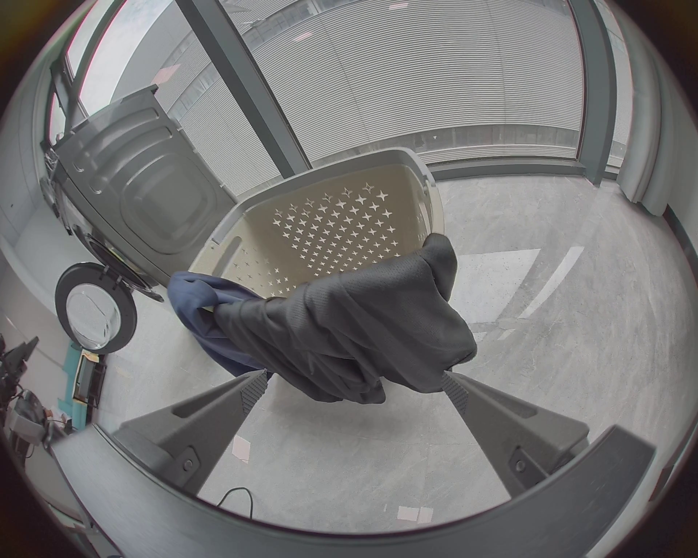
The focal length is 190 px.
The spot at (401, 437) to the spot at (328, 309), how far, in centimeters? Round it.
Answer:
The distance of the spot at (401, 437) from the spot at (328, 309) is about 37 centimeters.
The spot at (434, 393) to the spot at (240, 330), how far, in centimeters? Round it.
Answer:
The distance of the spot at (434, 393) from the spot at (240, 330) is about 38 centimeters.
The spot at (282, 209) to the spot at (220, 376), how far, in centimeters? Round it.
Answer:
The distance of the spot at (282, 209) from the spot at (220, 376) is about 62 centimeters.
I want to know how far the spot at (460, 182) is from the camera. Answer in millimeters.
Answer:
From where the picture was taken, the spot at (460, 182) is about 710 millimeters away.
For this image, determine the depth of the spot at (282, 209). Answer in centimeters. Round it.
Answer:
The spot at (282, 209) has a depth from the camera of 37 centimeters.
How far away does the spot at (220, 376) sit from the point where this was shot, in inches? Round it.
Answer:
The range from the camera to the spot at (220, 376) is 22 inches.
